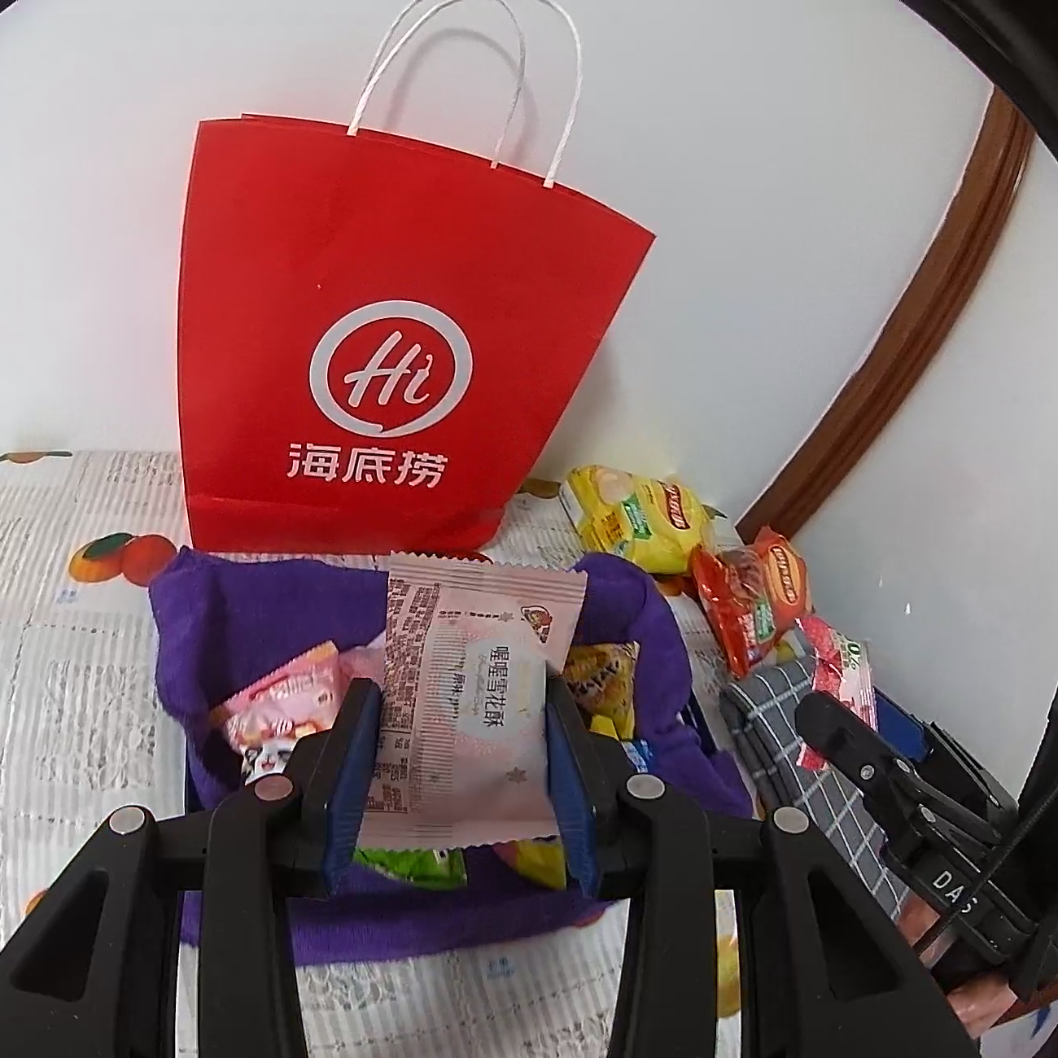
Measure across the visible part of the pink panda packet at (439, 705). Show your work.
True span ~ 3.7 cm
Edge pixels: (384, 700), (543, 716)
Apparent span = sqrt((543 - 384)**2 + (716 - 700)**2) = 160 px
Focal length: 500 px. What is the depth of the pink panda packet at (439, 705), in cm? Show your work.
Depth = focal length * true span / apparent span = 500 * 3.7 / 160 = 11.6 cm
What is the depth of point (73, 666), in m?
0.231
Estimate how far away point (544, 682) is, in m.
0.111
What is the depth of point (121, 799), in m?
0.197
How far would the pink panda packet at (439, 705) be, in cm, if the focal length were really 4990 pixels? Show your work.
Depth = focal length * true span / apparent span = 4990 * 3.7 / 160 = 115.4 cm
